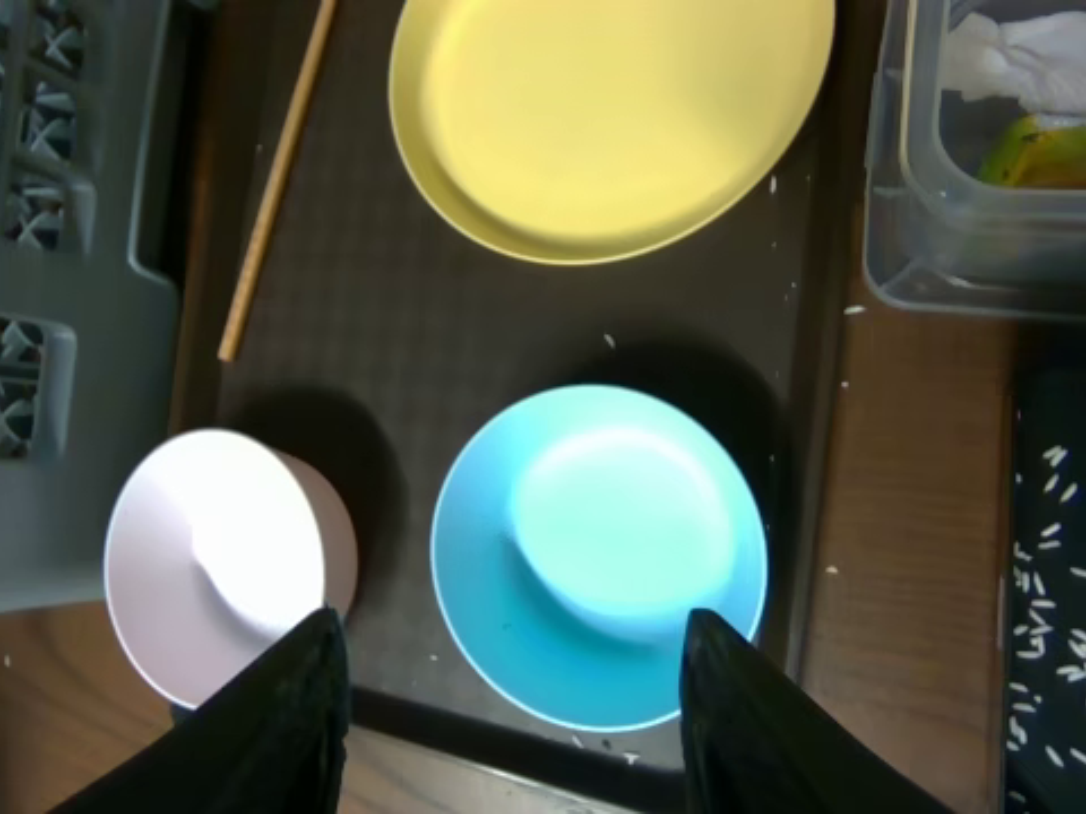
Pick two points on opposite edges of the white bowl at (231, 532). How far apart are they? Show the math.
Real size ≈ 11.6 cm
Edges: (112, 617), (327, 483)
Apparent size = √((327 − 112)² + (617 − 483)²) = 253 px
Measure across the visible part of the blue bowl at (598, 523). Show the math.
Real size ≈ 12.4 cm
Edges: (482, 674), (707, 435)
Apparent size = √((707 − 482)² + (674 − 435)²) = 328 px
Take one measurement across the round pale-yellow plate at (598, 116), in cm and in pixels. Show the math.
Real size ≈ 16.9 cm
Edges: (397, 132), (795, 132)
Apparent size = 795 − 397 = 398 px
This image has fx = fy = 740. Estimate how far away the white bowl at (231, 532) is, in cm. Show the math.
Distance = focal length × real size ÷ apparent size = 740 × 11.6 ÷ 253 = 33.9 cm
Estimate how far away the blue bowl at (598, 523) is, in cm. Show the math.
Distance = focal length × real size ÷ apparent size = 740 × 12.4 ÷ 328 = 28.0 cm
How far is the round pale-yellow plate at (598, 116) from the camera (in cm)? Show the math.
Distance = focal length × real size ÷ apparent size = 740 × 16.9 ÷ 398 = 31.4 cm
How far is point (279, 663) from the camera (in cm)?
8.2
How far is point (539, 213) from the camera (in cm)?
32.0
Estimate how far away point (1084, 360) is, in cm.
24.9
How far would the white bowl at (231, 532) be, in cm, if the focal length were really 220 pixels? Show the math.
Distance = focal length × real size ÷ apparent size = 220 × 11.6 ÷ 253 = 10.1 cm
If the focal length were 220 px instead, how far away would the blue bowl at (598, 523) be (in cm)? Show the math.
Distance = focal length × real size ÷ apparent size = 220 × 12.4 ÷ 328 = 8.3 cm
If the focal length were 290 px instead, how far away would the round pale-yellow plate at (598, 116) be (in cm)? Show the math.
Distance = focal length × real size ÷ apparent size = 290 × 16.9 ÷ 398 = 12.3 cm
